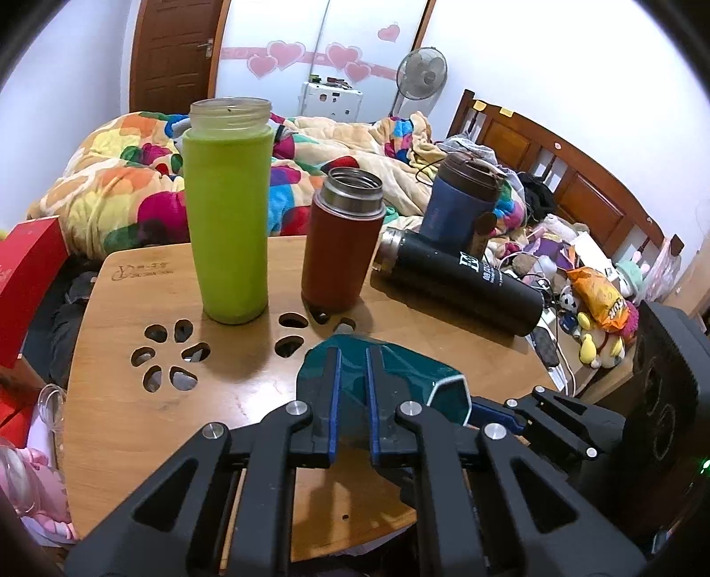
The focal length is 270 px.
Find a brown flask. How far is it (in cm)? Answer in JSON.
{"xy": [349, 207], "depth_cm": 19.0}
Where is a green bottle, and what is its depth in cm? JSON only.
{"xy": [227, 145], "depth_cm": 12.5}
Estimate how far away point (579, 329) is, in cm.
64.1
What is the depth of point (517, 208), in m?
0.737
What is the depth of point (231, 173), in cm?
13.8
